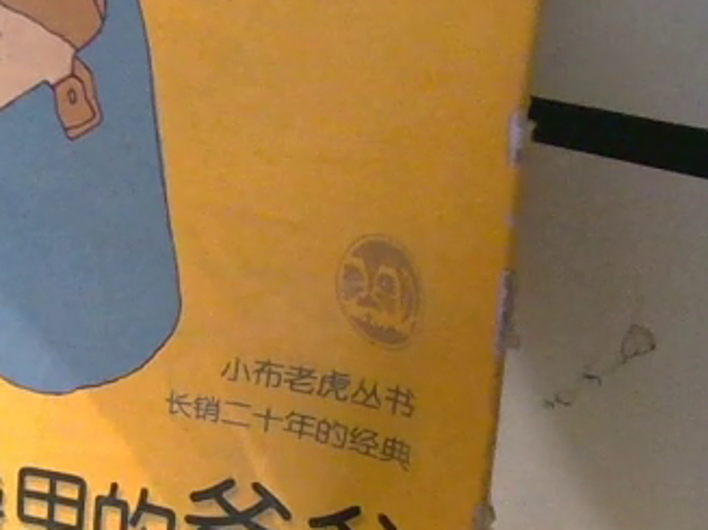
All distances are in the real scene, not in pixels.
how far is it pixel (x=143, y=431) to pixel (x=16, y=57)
4.0cm

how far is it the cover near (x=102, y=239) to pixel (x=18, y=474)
3.4cm

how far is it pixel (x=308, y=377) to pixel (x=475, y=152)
2.6cm

